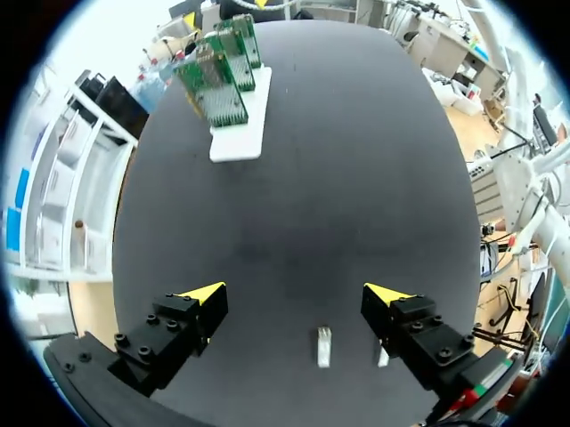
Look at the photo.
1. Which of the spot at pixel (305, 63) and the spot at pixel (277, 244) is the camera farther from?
The spot at pixel (305, 63) is more distant.
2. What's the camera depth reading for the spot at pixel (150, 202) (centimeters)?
Looks like 24.5 centimeters.
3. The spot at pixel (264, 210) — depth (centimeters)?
The spot at pixel (264, 210) sits about 23.2 centimeters away.
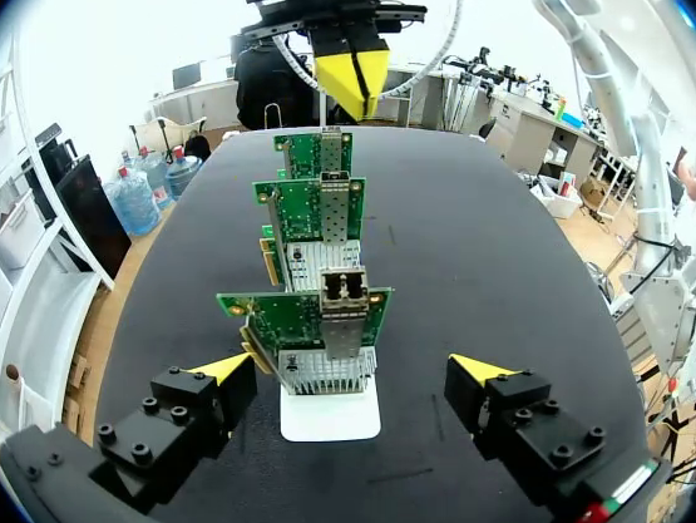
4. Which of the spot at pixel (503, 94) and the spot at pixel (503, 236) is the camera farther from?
The spot at pixel (503, 94) is more distant.
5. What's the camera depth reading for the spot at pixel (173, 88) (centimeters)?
Looks like 172.9 centimeters.
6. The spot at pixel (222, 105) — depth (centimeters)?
The spot at pixel (222, 105) sits about 241.9 centimeters away.
